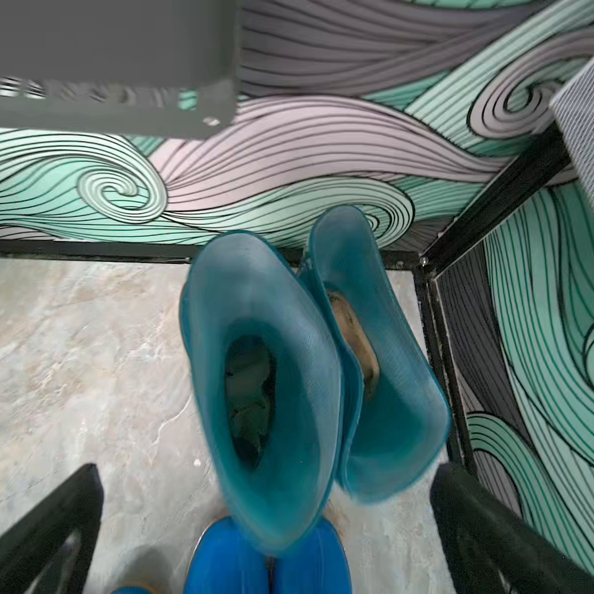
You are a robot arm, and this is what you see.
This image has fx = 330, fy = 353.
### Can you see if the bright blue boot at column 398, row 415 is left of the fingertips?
no

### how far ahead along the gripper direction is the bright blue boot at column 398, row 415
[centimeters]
roughly 7.7 cm

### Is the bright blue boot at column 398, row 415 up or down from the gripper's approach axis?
down

